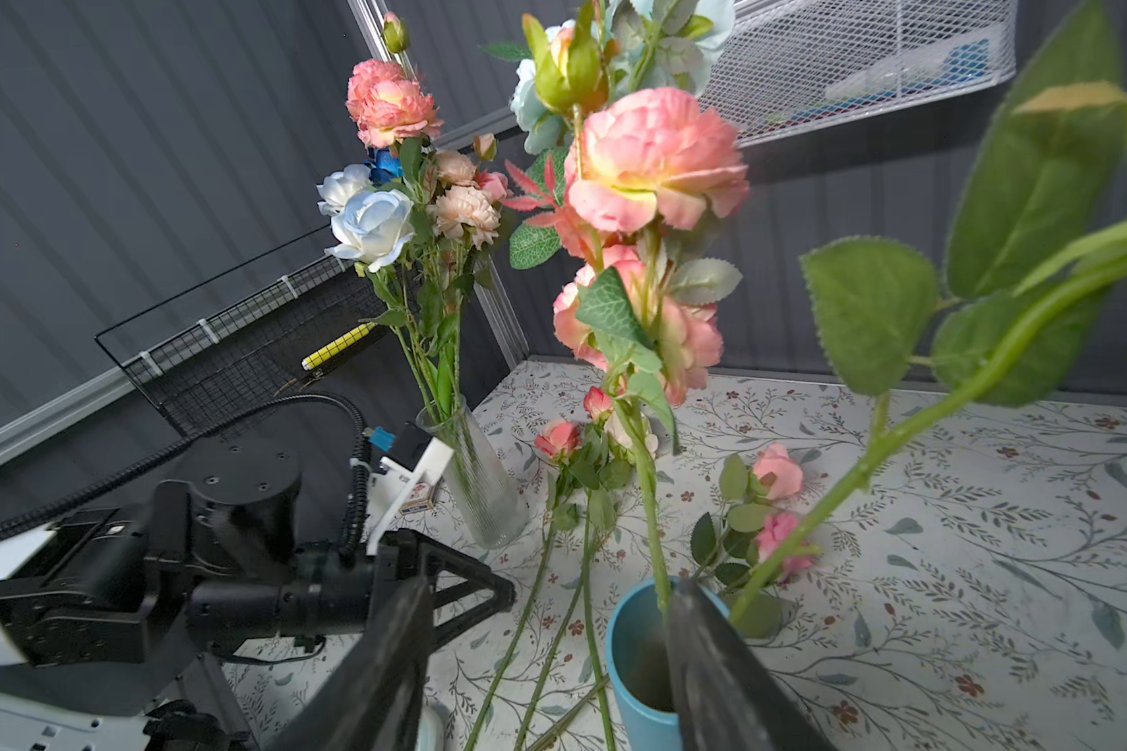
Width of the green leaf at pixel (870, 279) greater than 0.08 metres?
No
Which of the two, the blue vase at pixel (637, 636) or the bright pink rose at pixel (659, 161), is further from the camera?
The blue vase
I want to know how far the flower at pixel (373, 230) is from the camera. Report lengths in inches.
15.0 inches
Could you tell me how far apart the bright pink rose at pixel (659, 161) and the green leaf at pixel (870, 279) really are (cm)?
7.9 centimetres
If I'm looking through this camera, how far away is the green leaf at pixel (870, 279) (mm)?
108 millimetres
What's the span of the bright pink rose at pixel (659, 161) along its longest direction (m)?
0.059 metres
